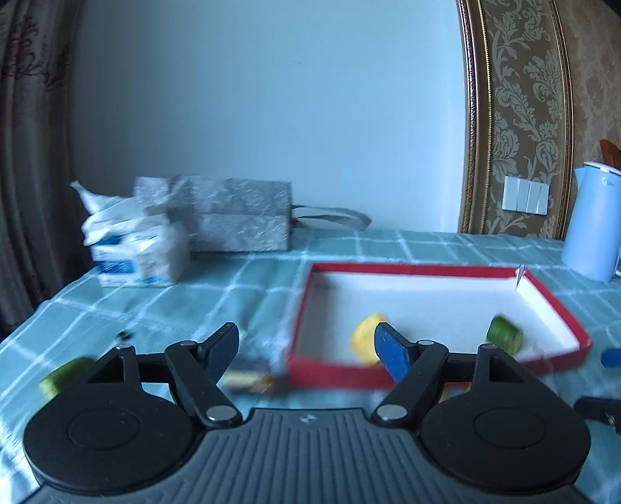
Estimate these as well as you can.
The distance between the lens and the point at x=115, y=97 is 673 millimetres.
In this image, the depth of the point at x=536, y=118 is roughly 538 millimetres.
The range from the camera to the point at x=259, y=219 is 488 millimetres.
The image puts the point at x=438, y=222 at a depth of 766 millimetres.
The point at x=428, y=178 has a depth from the camera of 723 millimetres.
The point at x=528, y=157 sits 584 millimetres from the camera.
